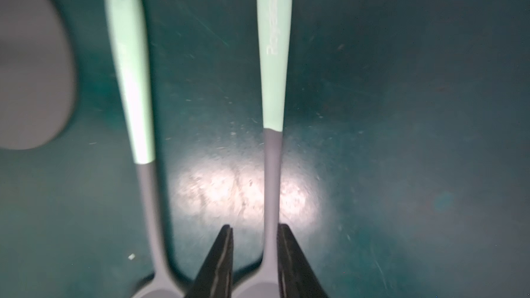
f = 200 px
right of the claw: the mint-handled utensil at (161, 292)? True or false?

false

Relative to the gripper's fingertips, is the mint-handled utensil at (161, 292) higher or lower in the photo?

Lower.

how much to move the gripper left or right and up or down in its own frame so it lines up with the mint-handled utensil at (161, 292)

78 millimeters left and 108 millimeters down.

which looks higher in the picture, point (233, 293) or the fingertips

The fingertips.

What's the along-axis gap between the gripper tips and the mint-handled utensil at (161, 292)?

28 millimeters forward.

